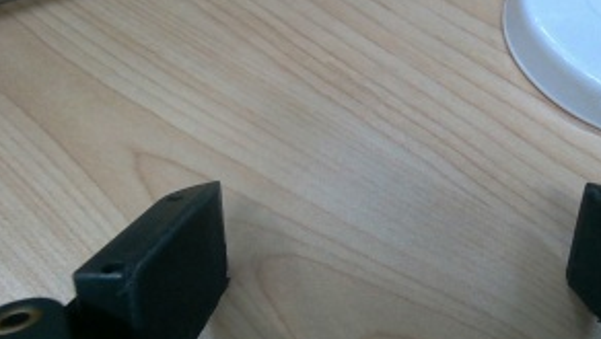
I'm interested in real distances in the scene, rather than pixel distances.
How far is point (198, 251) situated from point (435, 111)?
0.075 metres

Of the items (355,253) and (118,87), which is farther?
(118,87)

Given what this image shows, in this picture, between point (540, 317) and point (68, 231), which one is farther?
point (68, 231)

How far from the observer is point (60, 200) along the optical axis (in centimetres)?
12.0

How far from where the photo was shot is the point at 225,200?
0.114m

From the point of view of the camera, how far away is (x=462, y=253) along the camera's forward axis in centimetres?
9.9

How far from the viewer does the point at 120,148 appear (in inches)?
4.96

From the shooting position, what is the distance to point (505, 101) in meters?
0.120

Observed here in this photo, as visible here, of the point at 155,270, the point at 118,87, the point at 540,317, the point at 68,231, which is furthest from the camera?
the point at 118,87

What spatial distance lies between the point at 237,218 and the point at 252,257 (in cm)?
1.1

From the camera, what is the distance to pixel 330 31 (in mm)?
140

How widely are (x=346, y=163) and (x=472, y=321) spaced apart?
0.049 meters

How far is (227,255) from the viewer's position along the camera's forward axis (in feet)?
0.349

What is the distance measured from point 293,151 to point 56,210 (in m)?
0.061

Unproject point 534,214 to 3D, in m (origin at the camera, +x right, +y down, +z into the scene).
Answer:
(0.056, 0.011, 0.102)

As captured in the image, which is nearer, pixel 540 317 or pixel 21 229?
pixel 540 317

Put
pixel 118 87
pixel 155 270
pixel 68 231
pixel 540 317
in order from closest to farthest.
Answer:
pixel 155 270, pixel 540 317, pixel 68 231, pixel 118 87

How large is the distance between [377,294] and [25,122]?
10.8 centimetres

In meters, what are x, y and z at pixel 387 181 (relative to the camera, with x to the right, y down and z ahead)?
(0.022, 0.003, 0.111)

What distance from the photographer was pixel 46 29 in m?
0.154

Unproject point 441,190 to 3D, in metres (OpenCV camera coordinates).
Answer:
(0.035, 0.005, 0.108)

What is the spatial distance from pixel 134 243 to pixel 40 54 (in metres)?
0.108

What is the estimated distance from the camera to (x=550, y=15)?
0.391 ft
